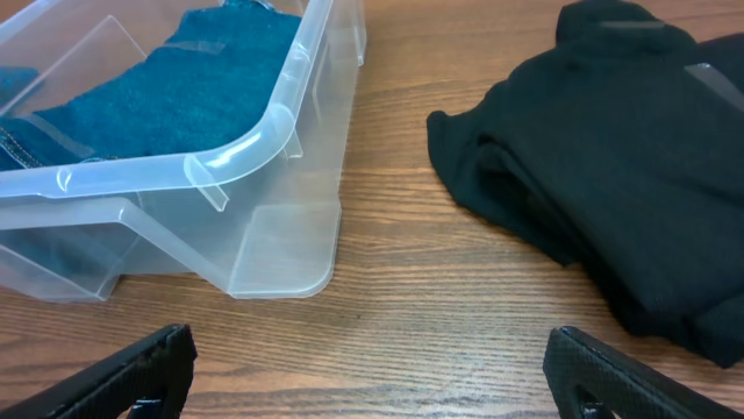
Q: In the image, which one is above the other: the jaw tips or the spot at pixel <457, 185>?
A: the spot at pixel <457, 185>
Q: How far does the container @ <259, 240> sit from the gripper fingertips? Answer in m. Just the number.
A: 0.135
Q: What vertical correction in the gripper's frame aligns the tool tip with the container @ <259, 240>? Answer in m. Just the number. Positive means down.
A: 0.034
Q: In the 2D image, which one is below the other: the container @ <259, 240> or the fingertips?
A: the fingertips
